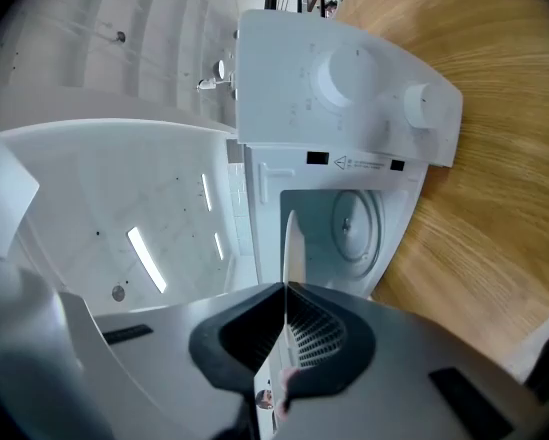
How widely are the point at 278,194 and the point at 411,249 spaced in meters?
0.246

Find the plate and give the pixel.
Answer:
(288, 248)

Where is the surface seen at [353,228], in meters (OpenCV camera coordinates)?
(0.175, 0.020, 0.309)

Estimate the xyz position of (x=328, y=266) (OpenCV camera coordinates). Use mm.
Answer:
(153, 135, 407)

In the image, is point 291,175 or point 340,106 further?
point 291,175

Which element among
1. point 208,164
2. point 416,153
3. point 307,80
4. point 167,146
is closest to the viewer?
point 307,80

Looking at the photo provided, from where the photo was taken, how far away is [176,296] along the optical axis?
11.699ft

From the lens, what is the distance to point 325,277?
1.269 feet

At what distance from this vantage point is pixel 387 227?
20.2 cm

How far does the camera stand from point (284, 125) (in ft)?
0.287

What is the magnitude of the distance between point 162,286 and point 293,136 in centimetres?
302.1

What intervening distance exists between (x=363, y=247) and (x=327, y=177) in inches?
8.23

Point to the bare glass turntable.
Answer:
[354,225]

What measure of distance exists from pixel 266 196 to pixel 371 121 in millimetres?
112

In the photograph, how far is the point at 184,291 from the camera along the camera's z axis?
396.7cm

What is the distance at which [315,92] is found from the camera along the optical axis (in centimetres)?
7.6

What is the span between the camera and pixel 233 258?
581.7cm

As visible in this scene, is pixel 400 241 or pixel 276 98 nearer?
pixel 276 98

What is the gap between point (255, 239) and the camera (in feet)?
0.568
